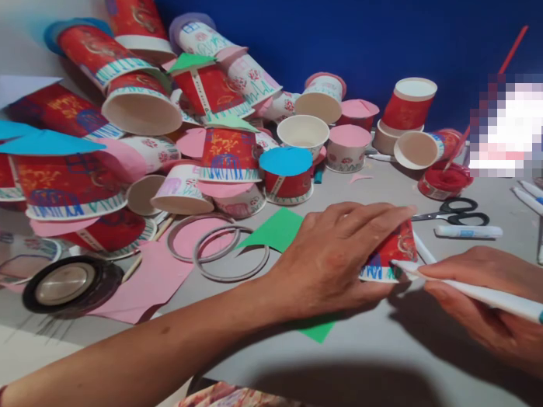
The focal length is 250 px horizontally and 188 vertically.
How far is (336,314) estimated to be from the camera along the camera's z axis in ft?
0.846

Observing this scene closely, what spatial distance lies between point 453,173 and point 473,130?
4.24 inches

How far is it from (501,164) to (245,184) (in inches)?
14.24

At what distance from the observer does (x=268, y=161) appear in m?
0.303

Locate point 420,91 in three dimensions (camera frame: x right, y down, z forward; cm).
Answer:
(19.1, -19.4, 28.4)

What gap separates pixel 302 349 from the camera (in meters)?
0.241

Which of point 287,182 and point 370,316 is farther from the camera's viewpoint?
point 287,182

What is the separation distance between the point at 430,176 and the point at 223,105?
0.982 feet

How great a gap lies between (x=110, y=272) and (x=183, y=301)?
0.295 ft

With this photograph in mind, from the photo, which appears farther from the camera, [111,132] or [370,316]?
[111,132]

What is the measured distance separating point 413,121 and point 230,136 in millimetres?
252

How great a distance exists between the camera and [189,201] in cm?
38.3

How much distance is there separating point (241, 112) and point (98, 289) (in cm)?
29.6

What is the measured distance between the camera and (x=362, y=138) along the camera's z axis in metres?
0.332

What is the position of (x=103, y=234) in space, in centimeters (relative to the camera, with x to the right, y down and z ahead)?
(-16.9, 4.2, 30.1)

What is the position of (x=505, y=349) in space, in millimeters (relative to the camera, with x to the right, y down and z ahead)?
(146, 123, 132)

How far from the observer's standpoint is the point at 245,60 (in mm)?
320

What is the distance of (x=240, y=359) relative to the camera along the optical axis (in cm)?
24.8

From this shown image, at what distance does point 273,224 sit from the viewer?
0.324 metres

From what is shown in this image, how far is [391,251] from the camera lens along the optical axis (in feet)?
0.701
